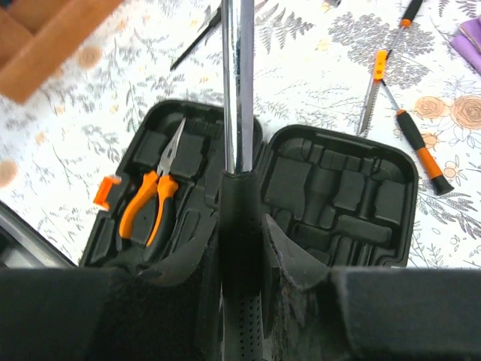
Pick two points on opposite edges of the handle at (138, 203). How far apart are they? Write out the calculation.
Real span ≈ 7.7 cm
Endpoints: (121, 236), (156, 172)
Apparent span = √((156 - 121)² + (236 - 172)²) = 73 px
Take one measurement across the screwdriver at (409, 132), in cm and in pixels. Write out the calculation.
Real span ≈ 13.1 cm
Endpoints: (383, 87), (445, 192)
Apparent span = √((445 - 383)² + (192 - 87)²) = 122 px
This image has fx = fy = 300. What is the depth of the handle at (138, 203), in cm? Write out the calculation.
Depth = focal length × real span / apparent span = 300 × 7.7 / 73 = 31.6 cm
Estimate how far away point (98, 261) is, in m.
0.311
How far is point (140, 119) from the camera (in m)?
0.380
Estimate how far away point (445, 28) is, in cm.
33.2
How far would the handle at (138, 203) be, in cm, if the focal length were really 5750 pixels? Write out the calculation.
Depth = focal length × real span / apparent span = 5750 × 7.7 / 73 = 606.5 cm
